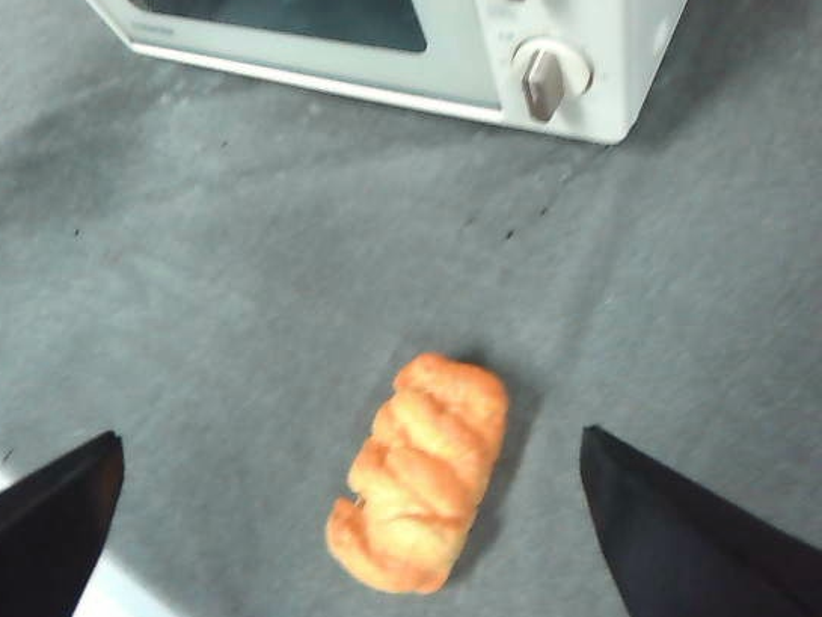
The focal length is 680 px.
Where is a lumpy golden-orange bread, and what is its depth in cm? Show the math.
Position in the image: (421, 469)
Endpoints: (373, 587), (465, 364)
Apparent span = sqrt((465 - 373)^2 + (587 - 364)^2) = 241 px
Actual span: about 10.4 cm
Distance = focal length * actual span / apparent span = 680 * 10.4 / 241 = 29.3 cm
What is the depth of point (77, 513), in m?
0.105
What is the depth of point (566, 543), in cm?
29.9
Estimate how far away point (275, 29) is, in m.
0.405
